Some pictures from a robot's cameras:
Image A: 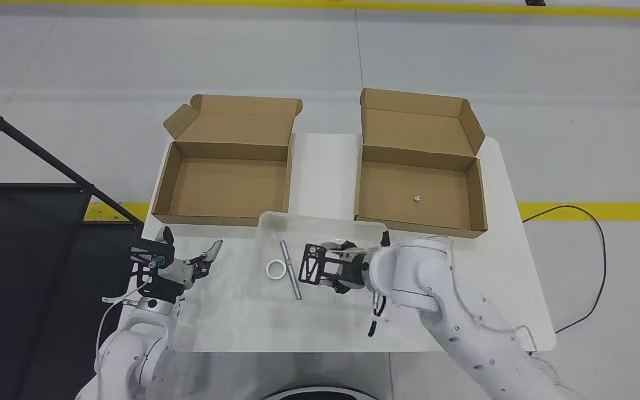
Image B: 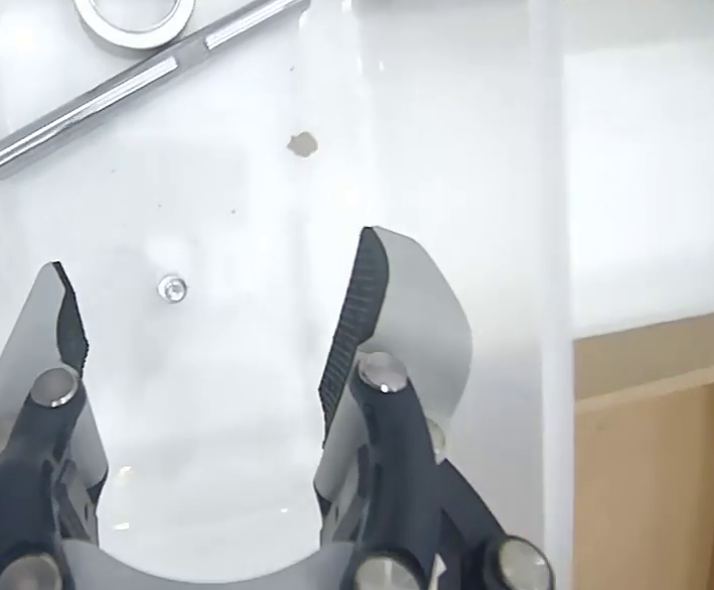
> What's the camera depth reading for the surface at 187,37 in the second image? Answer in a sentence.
Its depth is about 18.7 centimetres.
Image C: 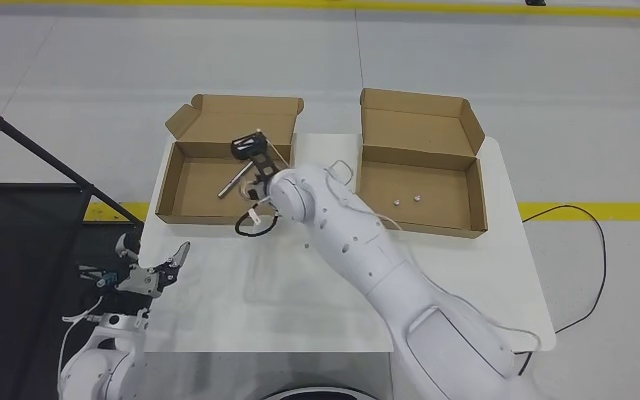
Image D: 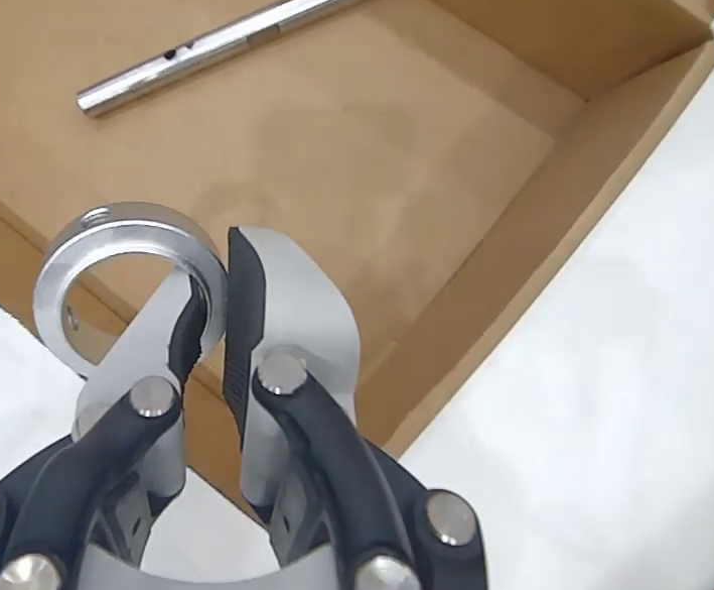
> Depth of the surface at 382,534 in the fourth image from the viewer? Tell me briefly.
Somewhere near 7.0 centimetres.
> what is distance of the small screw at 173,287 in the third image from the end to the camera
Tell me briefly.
Roughly 20.8 centimetres.
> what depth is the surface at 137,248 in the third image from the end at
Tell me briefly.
19.8 centimetres.
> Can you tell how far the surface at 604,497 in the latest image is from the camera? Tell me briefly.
Looks like 25.6 centimetres.
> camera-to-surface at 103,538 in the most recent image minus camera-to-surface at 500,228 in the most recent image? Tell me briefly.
Roughly -15.4 centimetres.
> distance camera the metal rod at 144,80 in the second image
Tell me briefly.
Maybe 18.2 centimetres.
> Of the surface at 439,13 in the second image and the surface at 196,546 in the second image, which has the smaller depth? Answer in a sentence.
The surface at 439,13 in the second image sits closer.
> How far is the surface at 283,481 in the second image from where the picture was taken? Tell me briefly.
About 24.7 centimetres.
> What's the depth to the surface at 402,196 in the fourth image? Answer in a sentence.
The surface at 402,196 in the fourth image sits about 22.9 centimetres away.
